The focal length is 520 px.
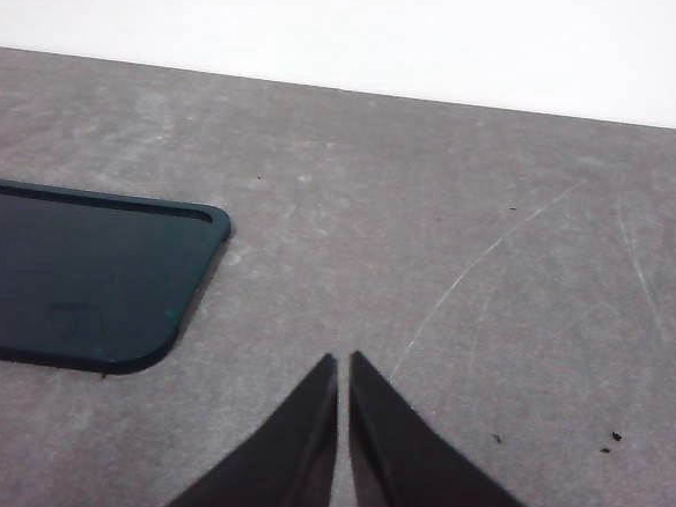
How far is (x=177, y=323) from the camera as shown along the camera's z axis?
0.292 metres

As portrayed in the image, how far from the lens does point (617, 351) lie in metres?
0.318

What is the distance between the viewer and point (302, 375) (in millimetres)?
277

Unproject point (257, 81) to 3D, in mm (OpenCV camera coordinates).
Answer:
(-107, -228, 690)

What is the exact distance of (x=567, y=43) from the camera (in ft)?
2.127

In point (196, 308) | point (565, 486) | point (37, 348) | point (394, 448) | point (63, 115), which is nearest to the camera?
point (394, 448)

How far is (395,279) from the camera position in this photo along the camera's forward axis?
1.169 ft

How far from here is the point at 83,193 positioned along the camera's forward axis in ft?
1.303

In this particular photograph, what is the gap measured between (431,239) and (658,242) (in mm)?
196

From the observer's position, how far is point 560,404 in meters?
0.278

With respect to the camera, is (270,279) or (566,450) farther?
(270,279)

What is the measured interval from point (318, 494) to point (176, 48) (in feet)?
2.298

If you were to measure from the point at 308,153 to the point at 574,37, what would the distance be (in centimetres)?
38.5

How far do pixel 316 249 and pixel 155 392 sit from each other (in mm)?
157

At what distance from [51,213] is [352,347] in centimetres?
24.2

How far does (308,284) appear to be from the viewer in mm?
342

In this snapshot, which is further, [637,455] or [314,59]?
[314,59]

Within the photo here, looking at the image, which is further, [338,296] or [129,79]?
[129,79]

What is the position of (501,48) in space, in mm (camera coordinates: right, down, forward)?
(207, -260, 656)

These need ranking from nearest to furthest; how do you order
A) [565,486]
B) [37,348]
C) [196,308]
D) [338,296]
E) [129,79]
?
[565,486] < [37,348] < [196,308] < [338,296] < [129,79]

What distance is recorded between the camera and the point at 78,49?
695mm

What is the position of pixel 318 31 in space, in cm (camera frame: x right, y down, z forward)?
(-2.4, -28.2, 66.1)

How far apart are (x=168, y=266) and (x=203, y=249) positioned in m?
0.027
